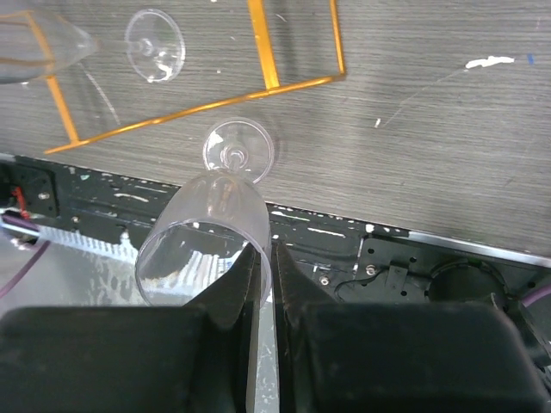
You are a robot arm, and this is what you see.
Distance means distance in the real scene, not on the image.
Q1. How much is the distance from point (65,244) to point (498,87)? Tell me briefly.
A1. Straight-line distance, point (65,244) to point (498,87): 56.2 centimetres.

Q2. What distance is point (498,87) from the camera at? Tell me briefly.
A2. The distance between the lens and point (498,87) is 26.1 centimetres.

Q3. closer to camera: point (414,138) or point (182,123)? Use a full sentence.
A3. When point (414,138) and point (182,123) are compared by distance to the camera, the closer is point (414,138).

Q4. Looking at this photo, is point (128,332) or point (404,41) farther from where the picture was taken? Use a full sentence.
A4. From the camera's viewpoint, the farther of point (128,332) and point (404,41) is point (404,41).

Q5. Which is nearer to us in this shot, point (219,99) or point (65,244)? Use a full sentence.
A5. Out of point (219,99) and point (65,244), closest to the camera is point (219,99).

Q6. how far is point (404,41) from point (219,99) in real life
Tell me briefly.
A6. Straight-line distance, point (219,99) to point (404,41): 17.5 centimetres.

